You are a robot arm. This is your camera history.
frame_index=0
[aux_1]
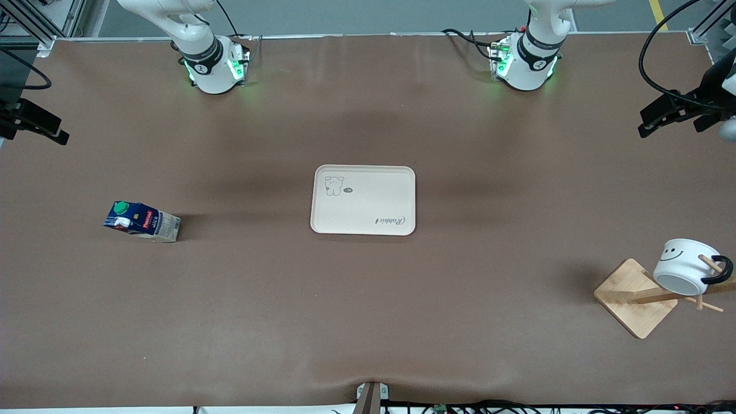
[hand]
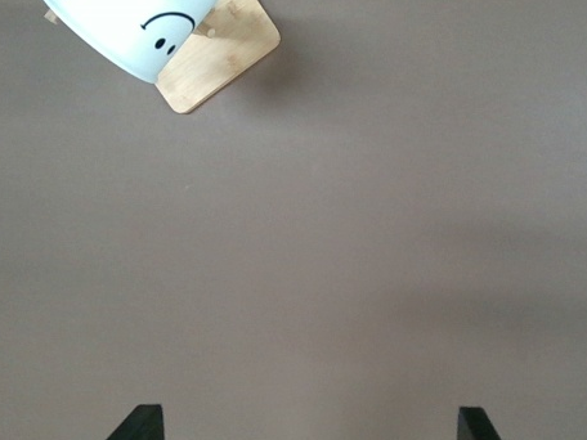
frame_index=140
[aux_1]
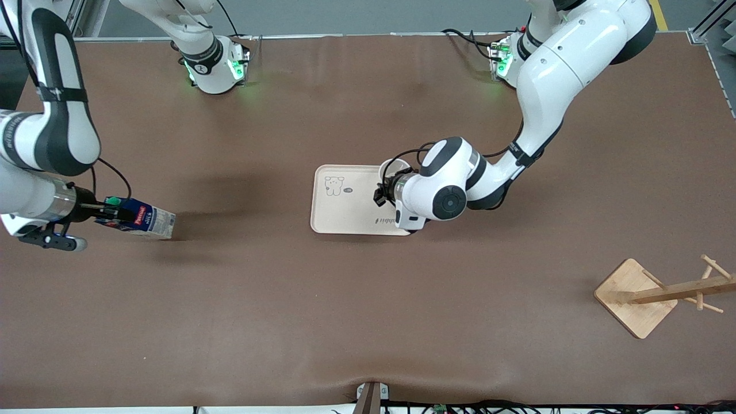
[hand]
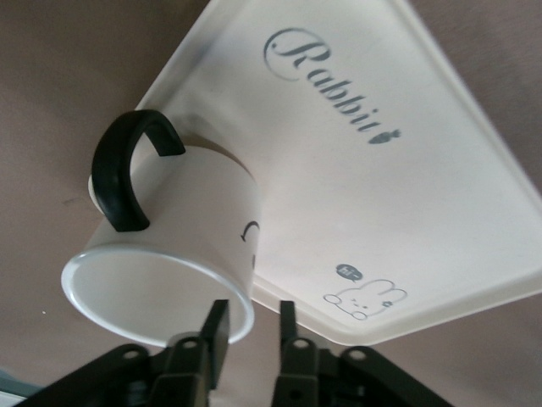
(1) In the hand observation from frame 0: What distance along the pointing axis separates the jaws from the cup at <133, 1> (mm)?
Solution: ~175mm
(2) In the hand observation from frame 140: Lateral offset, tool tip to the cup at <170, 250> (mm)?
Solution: Left: 31mm
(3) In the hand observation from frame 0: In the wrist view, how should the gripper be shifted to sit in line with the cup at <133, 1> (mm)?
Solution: Left: 126mm / up: 205mm
